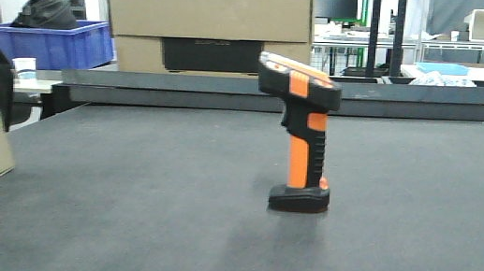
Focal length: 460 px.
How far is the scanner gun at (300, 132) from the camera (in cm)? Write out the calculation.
Real size ≈ 17.7 cm
Edges: (300, 63), (300, 212)
Size in pixels = 212 − 63 = 149 px
Depth = focal length × real size / size in pixels = 460 × 17.7 / 149 = 54.6 cm
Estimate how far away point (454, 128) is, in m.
1.004
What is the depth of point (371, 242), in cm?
50.0
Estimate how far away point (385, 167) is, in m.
0.753
